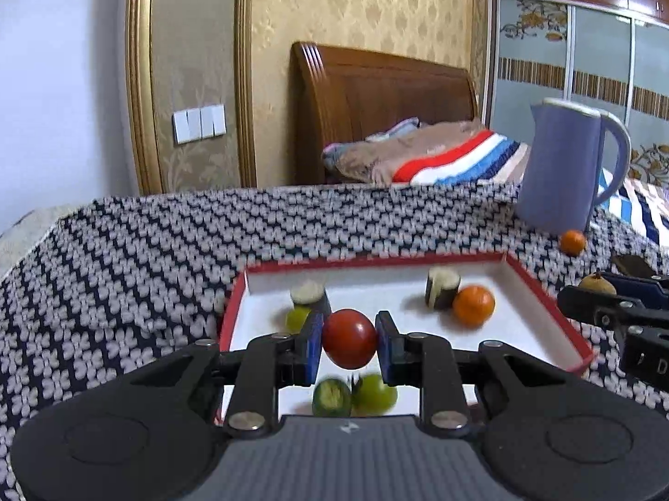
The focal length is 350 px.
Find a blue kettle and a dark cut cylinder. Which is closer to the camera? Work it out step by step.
Blue kettle: pixel (558, 195), depth ≈ 52.2 cm
Dark cut cylinder: pixel (443, 280), depth ≈ 34.5 cm
Depths: 34.5 < 52.2
Closer: dark cut cylinder
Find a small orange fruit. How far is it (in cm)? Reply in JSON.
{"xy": [473, 305], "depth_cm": 32.1}
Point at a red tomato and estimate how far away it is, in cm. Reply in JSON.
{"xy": [348, 336], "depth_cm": 13.2}
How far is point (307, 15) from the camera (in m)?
1.139
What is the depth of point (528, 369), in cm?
7.9
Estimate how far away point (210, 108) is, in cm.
93.3
